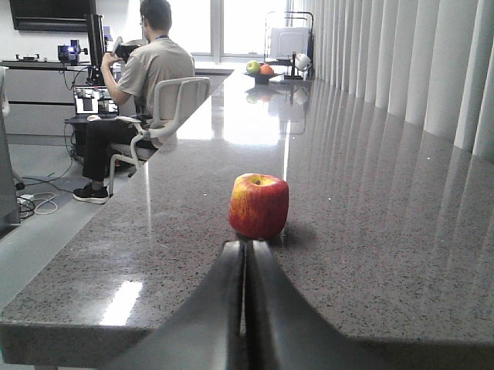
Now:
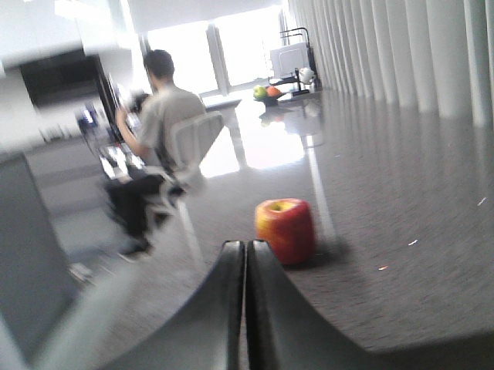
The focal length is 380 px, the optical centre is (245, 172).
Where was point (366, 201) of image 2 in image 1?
[338, 195]
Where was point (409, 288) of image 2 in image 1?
[364, 285]
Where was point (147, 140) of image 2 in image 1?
[128, 89]
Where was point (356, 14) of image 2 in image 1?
[366, 12]
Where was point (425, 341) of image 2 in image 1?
[371, 337]
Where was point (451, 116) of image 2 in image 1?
[434, 132]
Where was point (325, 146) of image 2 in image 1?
[305, 135]
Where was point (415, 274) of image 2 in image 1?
[372, 273]
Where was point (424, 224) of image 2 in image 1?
[388, 229]
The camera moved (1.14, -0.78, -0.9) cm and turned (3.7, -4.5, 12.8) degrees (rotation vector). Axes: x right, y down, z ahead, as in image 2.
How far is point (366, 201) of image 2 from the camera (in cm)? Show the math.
In image 1: (338, 195)
Lens distortion: small
Without the rotation = (338, 195) rotated by (-3.7, 4.5, -12.8) degrees = (376, 195)
Parallax in x = 376 - 366 = 10 px
Pixels from centre = 376 - 245 = 131 px
Depth = (focal length * move right - pixels from centre * move ahead) / parallax = (380 * 1.14 - 131 * (-0.9)) / 10 = (433.2 - (-117.9)) / 10 = 551.1 / 10 = 55.1 cm
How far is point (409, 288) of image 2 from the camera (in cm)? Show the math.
In image 1: (364, 285)
Lens distortion: small
Without the rotation = (364, 285) rotated by (-3.7, 4.5, -12.8) degrees = (427, 282)
Parallax in x = 427 - 409 = 18 px
Pixels from centre = 427 - 245 = 182 px
Depth = (focal length * move right - pixels from centre * move ahead) / parallax = (380 * 1.14 - 182 * (-0.9)) / 18 = (433.2 - (-163.8)) / 18 = 597 / 18 = 33.2 cm
